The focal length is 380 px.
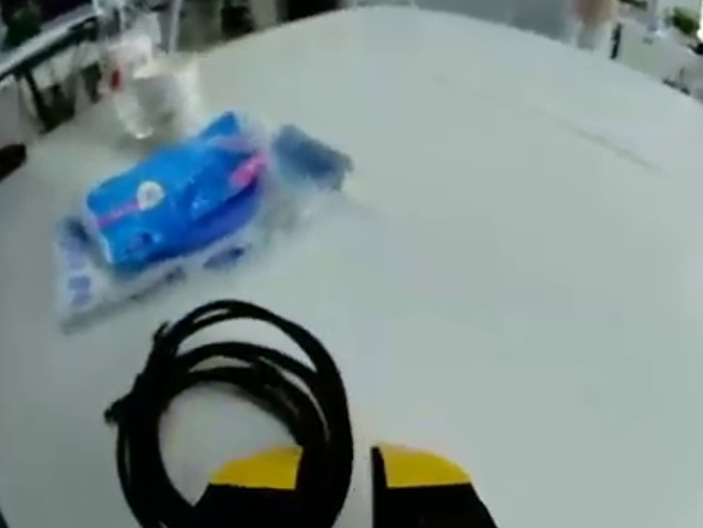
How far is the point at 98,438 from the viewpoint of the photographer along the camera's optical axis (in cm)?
14.3

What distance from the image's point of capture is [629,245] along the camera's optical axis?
231 millimetres

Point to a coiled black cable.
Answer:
(233, 379)

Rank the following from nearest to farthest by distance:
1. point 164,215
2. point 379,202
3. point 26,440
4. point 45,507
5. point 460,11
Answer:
point 45,507 → point 26,440 → point 164,215 → point 379,202 → point 460,11

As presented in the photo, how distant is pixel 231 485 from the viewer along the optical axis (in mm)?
75

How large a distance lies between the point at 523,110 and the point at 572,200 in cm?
17.3

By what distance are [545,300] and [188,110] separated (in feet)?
1.069

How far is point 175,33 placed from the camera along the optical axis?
1197mm

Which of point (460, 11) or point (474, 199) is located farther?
point (460, 11)

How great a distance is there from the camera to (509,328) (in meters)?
0.188

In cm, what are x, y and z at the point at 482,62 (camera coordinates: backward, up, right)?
(-51.6, 31.7, 20.8)

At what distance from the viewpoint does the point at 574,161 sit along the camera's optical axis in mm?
309

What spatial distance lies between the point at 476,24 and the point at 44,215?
3.139 ft

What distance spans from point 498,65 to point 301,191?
45.4 centimetres

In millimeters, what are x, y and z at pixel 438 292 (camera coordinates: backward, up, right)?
(-206, -16, 48)

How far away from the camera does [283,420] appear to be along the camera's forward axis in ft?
0.516

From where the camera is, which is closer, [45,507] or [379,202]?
[45,507]

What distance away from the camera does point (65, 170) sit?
0.331 metres
